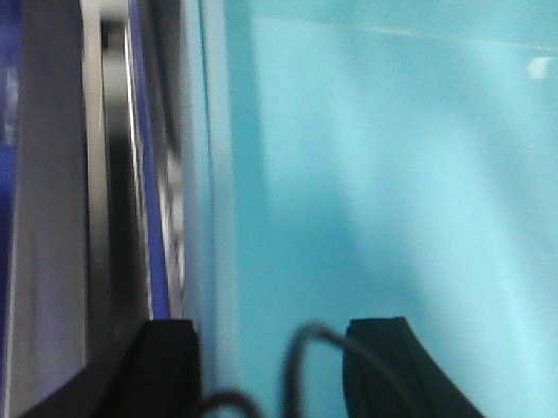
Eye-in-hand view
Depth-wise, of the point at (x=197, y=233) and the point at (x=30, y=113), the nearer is the point at (x=197, y=233).
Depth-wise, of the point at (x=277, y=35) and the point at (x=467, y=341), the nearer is the point at (x=467, y=341).
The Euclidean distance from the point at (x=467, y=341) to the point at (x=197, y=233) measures 127 millimeters.
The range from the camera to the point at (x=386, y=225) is 223 millimeters.
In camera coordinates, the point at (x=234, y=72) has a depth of 252 millimeters.
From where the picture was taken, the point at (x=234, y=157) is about 238 millimeters away.
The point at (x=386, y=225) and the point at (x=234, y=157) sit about 75 millimeters from each other.
